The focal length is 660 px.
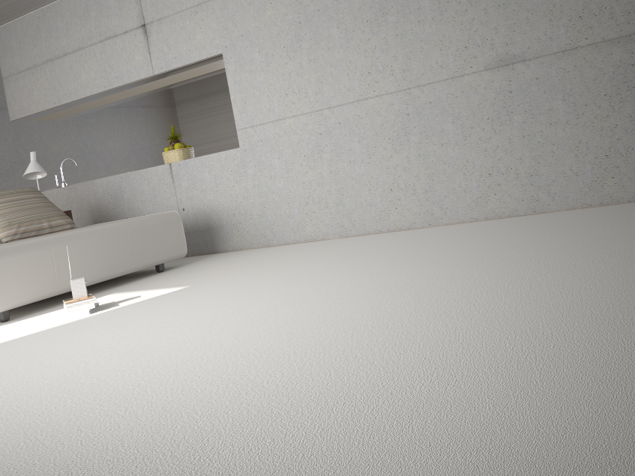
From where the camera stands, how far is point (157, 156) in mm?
11573

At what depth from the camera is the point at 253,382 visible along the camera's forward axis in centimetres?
221

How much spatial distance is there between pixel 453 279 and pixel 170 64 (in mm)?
4578

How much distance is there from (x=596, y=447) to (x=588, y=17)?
416 cm

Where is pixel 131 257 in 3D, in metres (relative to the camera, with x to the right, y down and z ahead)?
(-1.57, 0.16, 5.64)

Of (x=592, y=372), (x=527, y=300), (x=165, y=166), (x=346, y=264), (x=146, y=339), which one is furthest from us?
(x=165, y=166)

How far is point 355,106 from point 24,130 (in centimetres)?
580

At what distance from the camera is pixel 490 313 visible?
2508mm

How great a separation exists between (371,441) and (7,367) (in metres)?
2.24

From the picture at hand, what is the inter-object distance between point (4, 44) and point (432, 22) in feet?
18.4

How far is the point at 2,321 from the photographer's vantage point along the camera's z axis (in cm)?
473

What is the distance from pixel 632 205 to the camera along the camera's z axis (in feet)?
15.2

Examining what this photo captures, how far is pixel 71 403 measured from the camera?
2.37 m

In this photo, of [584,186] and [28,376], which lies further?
[584,186]

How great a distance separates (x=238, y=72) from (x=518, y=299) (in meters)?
4.42

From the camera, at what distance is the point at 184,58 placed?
6643 millimetres

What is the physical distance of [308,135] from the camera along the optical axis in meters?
6.07

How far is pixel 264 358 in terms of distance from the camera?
2.48m

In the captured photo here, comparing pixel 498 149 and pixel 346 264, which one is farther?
pixel 498 149

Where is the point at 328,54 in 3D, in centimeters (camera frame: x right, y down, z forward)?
(10, -165, 582)

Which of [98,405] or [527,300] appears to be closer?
[98,405]

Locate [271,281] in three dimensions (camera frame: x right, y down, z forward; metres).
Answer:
(-0.30, 0.27, 4.29)

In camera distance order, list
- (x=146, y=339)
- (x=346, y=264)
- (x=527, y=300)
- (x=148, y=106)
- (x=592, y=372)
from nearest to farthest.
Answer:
(x=592, y=372) → (x=527, y=300) → (x=146, y=339) → (x=346, y=264) → (x=148, y=106)
